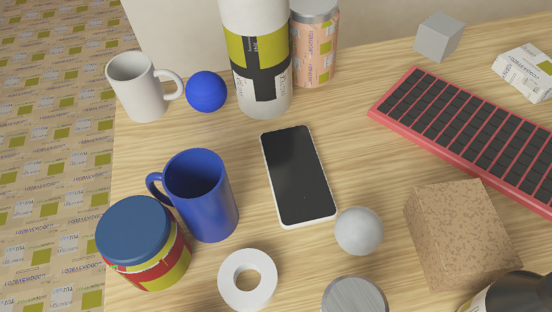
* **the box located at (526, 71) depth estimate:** 57 centimetres
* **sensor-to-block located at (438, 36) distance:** 60 centimetres
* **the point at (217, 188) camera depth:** 39 centimetres
